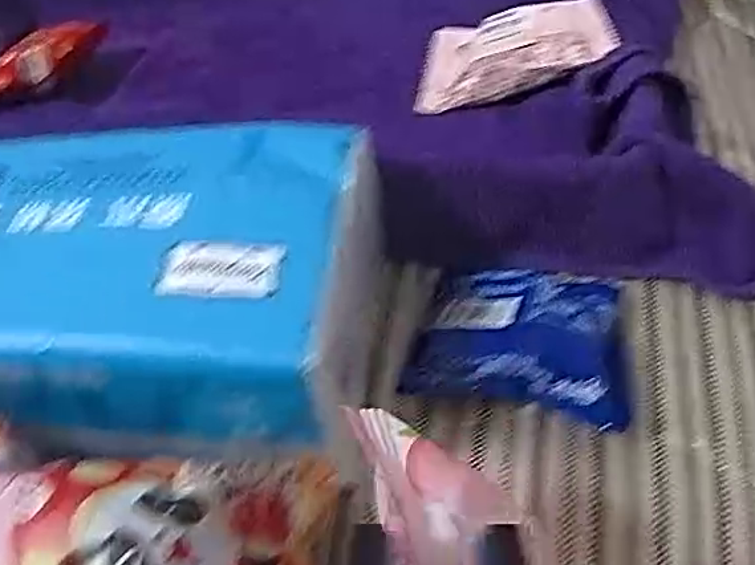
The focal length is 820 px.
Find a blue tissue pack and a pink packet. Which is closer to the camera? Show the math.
Blue tissue pack: pixel (507, 333), depth ≈ 21.7 cm
Pink packet: pixel (514, 52), depth ≈ 29.9 cm
Comparison: 21.7 < 29.9
Answer: blue tissue pack
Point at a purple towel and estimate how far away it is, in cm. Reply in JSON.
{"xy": [588, 171], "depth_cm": 22.9}
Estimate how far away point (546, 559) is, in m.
0.191
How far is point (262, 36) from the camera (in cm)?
36.1
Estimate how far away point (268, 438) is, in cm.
18.2
